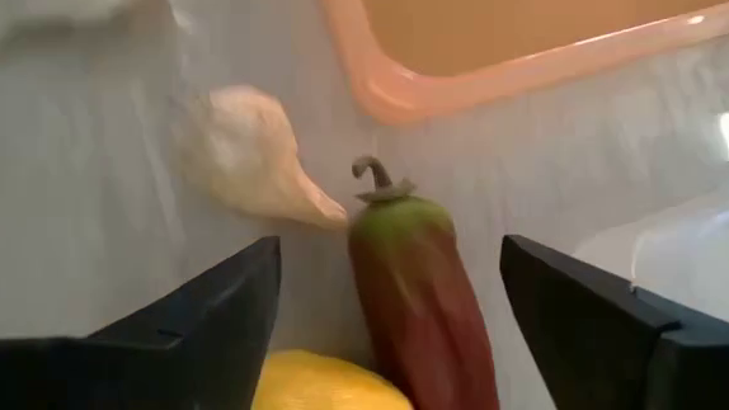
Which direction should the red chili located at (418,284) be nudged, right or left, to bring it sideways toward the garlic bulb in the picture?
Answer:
left
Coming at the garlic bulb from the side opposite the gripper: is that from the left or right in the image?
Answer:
left
